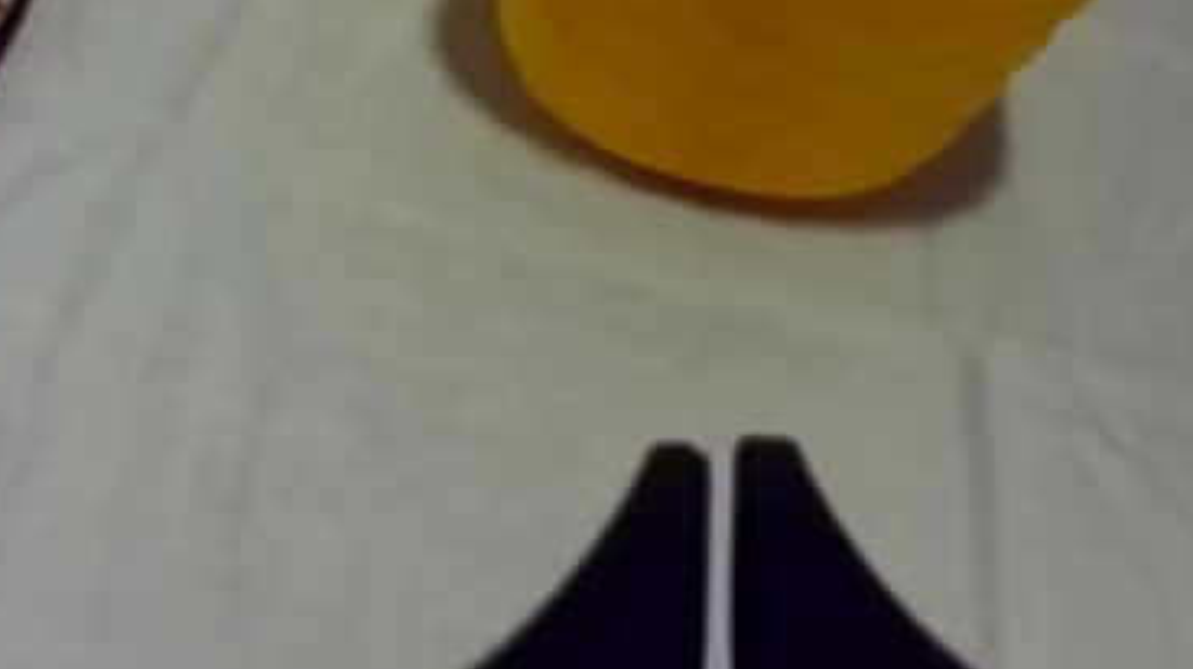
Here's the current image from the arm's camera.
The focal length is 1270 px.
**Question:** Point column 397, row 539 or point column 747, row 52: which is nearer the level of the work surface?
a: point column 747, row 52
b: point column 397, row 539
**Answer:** b

